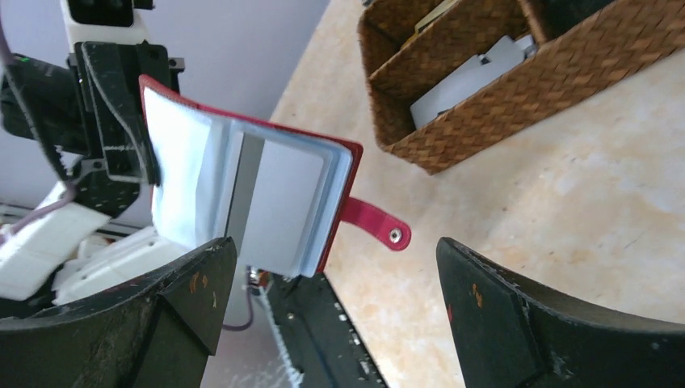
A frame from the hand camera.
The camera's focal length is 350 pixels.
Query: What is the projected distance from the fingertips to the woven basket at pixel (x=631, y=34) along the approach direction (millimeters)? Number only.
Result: 134
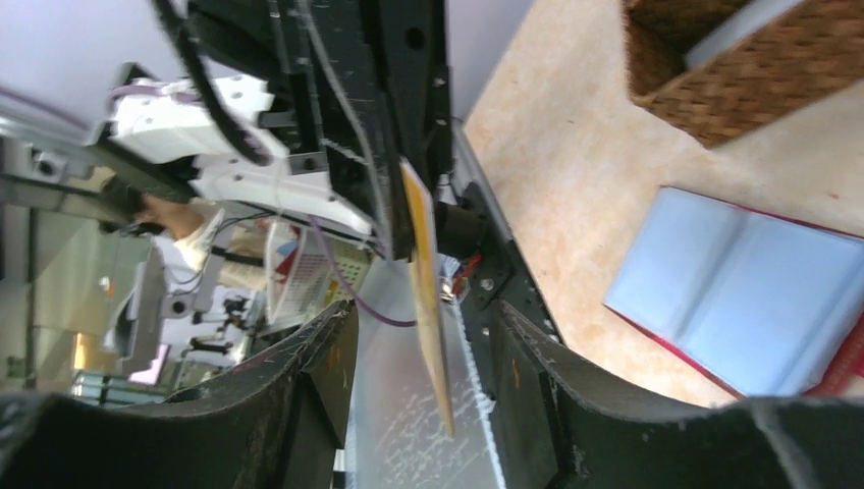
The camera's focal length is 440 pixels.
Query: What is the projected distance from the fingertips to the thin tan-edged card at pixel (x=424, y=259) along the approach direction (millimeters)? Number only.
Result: 11
